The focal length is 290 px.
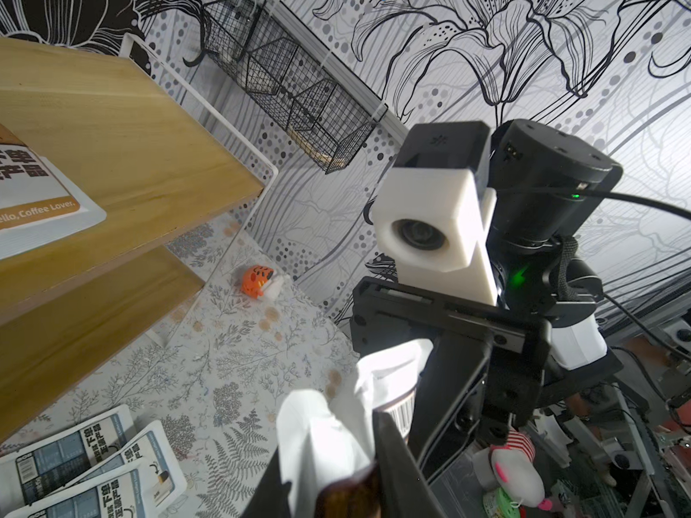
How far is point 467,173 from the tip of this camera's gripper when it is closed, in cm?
9.0

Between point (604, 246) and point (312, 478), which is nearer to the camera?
point (312, 478)

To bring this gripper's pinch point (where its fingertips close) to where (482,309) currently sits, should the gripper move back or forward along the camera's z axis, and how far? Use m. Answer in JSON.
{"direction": "forward", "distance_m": 0.056}

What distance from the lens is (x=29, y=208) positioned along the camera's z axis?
135 mm

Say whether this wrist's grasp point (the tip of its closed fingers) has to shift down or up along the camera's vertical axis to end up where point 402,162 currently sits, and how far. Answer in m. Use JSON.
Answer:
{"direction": "up", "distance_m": 0.086}

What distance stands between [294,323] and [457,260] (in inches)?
25.30

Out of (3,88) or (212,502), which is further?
(212,502)

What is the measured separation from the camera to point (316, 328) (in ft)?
2.491

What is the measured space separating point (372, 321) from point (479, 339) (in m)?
0.054

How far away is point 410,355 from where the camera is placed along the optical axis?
0.112 meters

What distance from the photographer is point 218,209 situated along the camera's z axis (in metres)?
0.260

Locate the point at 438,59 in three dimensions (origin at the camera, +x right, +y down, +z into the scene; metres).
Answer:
(0.192, -0.387, 0.614)

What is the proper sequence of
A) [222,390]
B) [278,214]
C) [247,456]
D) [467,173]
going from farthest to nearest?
[278,214]
[222,390]
[247,456]
[467,173]

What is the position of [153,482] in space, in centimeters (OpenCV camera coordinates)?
(-24.3, 26.4, 35.9)

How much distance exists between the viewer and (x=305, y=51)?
25.83 inches

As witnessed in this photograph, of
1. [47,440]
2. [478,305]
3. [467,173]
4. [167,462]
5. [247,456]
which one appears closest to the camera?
[467,173]

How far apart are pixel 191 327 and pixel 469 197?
1.848 ft

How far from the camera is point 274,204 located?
82.9 cm

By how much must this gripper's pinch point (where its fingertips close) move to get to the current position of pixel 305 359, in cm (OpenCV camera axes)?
(-9.0, 16.7, 57.7)

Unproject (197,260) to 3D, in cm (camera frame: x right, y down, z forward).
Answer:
(-33.0, 0.4, 63.9)

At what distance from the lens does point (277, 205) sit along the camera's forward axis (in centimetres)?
82.8

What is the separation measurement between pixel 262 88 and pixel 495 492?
1080 millimetres

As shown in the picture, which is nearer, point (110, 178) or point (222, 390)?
point (110, 178)

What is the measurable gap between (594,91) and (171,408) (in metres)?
0.886

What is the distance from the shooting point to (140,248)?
0.613 ft

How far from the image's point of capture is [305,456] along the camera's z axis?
65 mm

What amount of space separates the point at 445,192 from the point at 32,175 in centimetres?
19.6
